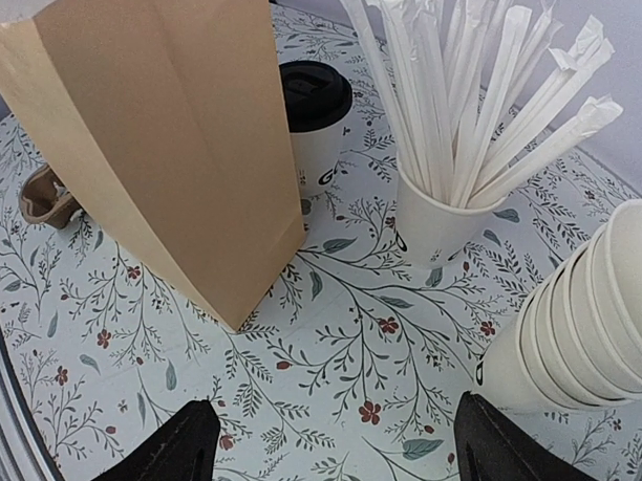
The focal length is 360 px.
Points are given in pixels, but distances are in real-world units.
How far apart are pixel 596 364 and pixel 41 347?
0.445 metres

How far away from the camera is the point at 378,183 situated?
37.6 cm

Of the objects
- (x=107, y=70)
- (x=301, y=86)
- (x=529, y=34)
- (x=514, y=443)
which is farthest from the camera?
(x=301, y=86)

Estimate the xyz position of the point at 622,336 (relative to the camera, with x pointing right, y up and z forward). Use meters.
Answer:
(0.116, -0.038, 0.100)

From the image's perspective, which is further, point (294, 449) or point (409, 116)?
point (294, 449)

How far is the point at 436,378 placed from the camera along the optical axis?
0.267 m

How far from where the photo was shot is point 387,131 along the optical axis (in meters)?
0.419

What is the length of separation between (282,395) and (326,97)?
0.239 m

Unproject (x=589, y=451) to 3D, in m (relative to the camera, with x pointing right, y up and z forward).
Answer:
(0.236, -0.189, 0.216)

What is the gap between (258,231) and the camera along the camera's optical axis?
0.833 ft

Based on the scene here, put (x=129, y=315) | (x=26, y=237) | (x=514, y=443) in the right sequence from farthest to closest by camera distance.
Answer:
1. (x=26, y=237)
2. (x=129, y=315)
3. (x=514, y=443)

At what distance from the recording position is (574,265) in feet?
0.464

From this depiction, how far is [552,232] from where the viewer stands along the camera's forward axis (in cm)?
33.6

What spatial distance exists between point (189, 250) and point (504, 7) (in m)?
0.238

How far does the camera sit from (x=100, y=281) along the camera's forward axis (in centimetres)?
32.2

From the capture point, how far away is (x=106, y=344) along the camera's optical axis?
28.7cm

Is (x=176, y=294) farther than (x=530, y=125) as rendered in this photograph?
Yes

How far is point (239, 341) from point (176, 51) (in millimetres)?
233

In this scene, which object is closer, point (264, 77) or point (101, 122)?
point (101, 122)

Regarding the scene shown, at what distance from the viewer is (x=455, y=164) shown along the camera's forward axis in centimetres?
23.6

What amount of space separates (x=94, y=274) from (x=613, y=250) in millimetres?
420

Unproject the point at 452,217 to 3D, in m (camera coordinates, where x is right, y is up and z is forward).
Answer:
(0.088, 0.015, 0.227)

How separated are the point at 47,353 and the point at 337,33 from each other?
646 mm
